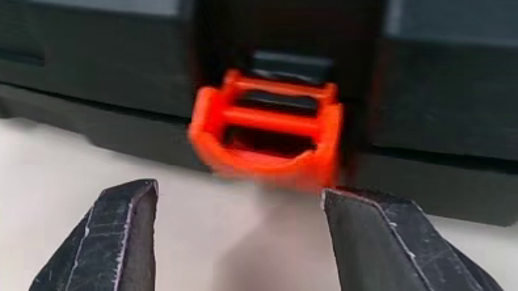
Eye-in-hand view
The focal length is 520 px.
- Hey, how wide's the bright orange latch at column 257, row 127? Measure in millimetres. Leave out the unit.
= 19
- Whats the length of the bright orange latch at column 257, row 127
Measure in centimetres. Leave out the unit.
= 2.7
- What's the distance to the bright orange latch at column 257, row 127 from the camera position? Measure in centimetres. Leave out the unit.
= 10.1
